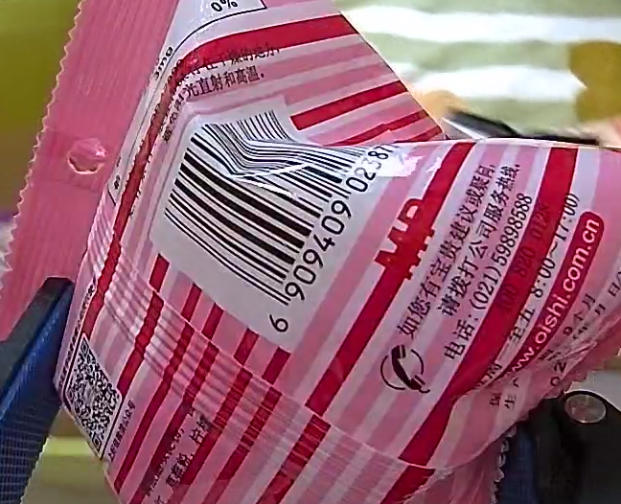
Between the spot at (216, 375) and the spot at (38, 94), the greater distance from the camera belongs to the spot at (38, 94).
The distance between the camera and the spot at (434, 190) comes out to 0.071 m.
The scene depth at the spot at (517, 388) is 0.076 m.
